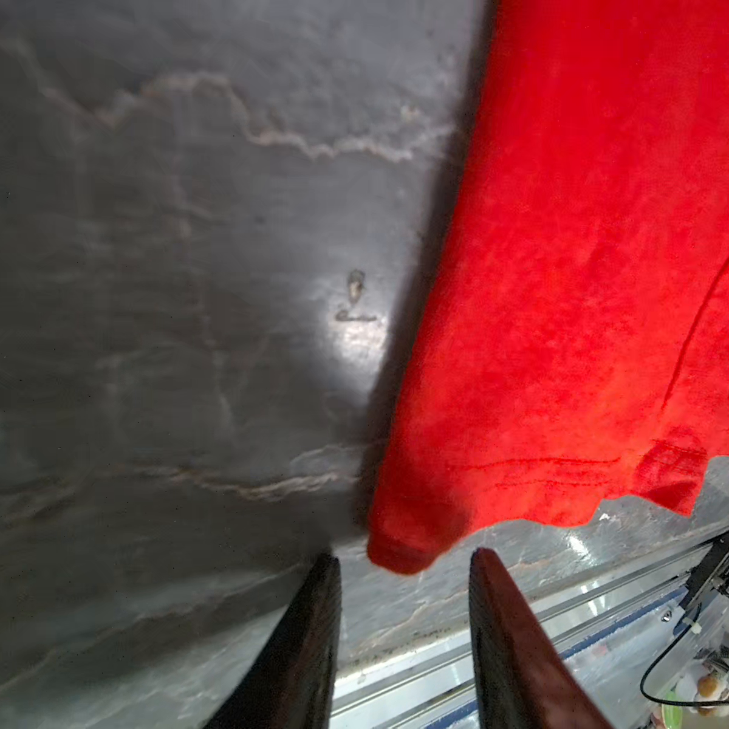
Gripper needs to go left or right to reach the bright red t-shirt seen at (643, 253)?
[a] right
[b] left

a

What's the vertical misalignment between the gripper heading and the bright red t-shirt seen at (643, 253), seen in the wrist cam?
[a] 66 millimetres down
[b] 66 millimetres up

b

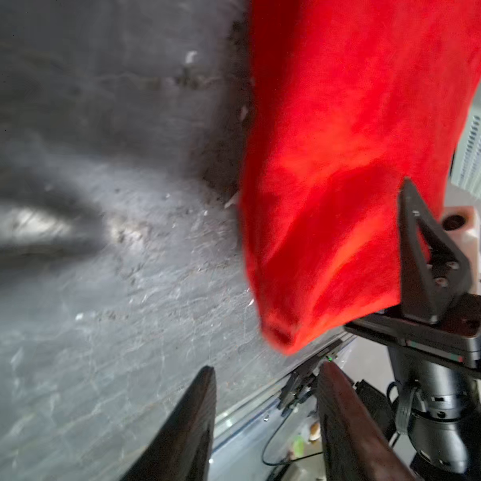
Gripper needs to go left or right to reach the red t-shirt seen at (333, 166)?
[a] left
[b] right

b

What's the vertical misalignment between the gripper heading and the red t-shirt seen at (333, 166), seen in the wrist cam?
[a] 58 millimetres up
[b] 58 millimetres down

a

